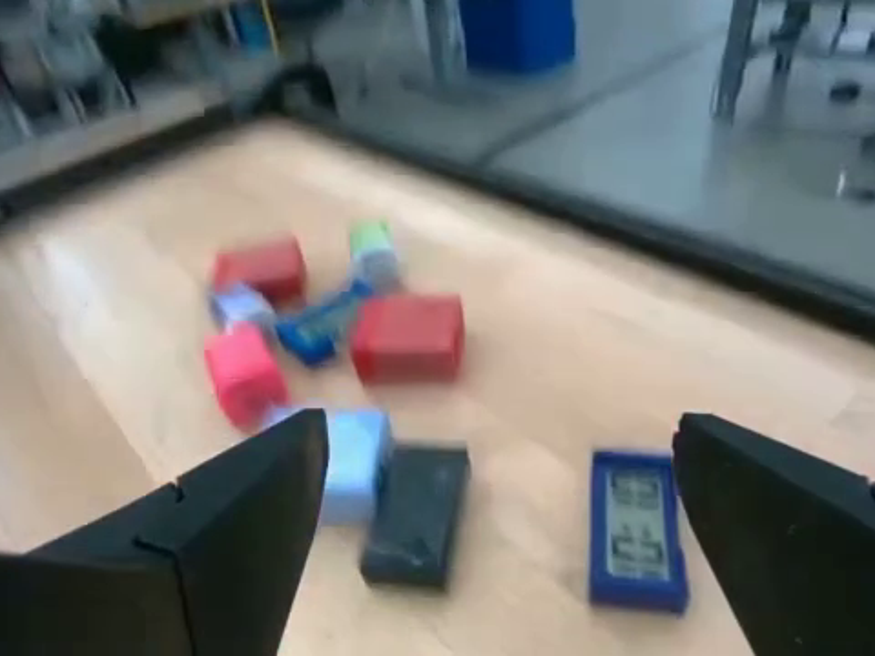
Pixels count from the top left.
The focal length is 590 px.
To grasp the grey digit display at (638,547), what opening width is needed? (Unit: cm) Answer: Maybe 2.2 cm.
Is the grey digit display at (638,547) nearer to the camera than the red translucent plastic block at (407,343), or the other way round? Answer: The grey digit display, by the look of it.
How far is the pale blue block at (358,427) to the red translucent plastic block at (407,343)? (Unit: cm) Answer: Looks like 5.8 cm.
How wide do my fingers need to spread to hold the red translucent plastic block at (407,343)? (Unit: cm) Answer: 6.0 cm wide.
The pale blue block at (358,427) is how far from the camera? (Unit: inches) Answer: I'd say 10.6 in.
